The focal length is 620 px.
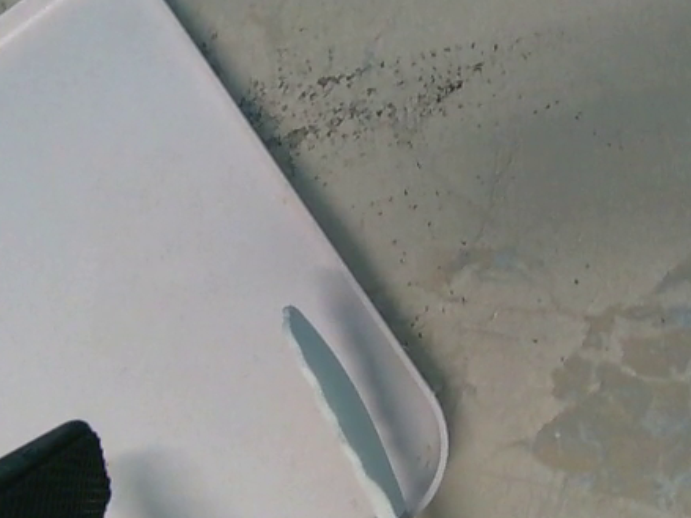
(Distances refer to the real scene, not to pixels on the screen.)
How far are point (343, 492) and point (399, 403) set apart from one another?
0.142 ft

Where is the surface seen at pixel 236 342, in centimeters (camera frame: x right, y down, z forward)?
(-5.1, 3.9, 29.7)

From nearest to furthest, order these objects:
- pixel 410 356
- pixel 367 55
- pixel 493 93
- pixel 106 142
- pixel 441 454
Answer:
pixel 441 454, pixel 410 356, pixel 493 93, pixel 367 55, pixel 106 142

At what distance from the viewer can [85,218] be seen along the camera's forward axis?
345mm

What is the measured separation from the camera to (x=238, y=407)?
0.944 ft

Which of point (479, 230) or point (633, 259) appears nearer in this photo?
point (633, 259)

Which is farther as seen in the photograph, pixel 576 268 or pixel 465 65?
pixel 465 65

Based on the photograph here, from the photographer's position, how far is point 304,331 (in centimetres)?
24.7

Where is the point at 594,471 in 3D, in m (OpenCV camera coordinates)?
(0.098, 0.084, 0.238)

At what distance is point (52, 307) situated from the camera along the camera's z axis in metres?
0.334

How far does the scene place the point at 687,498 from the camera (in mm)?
226

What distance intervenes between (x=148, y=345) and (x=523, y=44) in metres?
0.238

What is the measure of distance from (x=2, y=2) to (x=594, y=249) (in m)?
0.411

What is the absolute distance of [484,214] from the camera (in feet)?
0.924

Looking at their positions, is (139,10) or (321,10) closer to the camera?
(321,10)

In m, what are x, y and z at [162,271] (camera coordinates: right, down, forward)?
(-0.092, 0.006, 0.321)

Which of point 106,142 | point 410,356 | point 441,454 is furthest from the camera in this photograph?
point 106,142

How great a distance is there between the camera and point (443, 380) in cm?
26.6

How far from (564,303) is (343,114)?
14.6 centimetres

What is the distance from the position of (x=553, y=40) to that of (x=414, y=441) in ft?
0.668

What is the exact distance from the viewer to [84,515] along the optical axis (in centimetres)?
9.4

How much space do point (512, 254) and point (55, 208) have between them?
0.821 feet

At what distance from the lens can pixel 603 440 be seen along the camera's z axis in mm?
240
